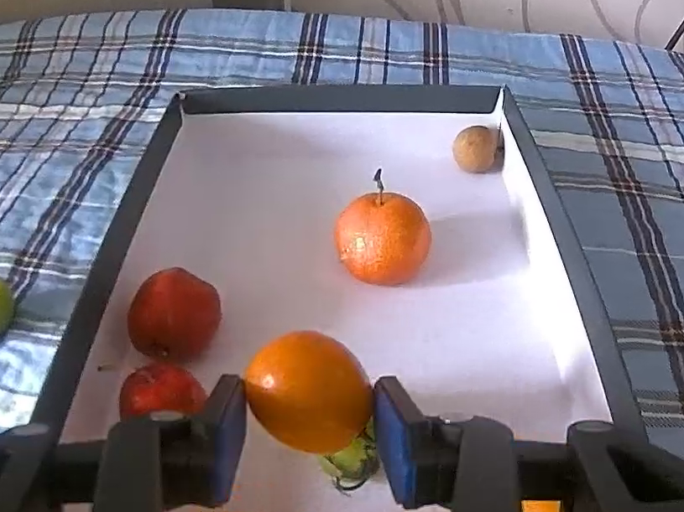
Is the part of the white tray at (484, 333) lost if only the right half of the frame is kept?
no
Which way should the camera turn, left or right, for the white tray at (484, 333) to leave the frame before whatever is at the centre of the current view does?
left
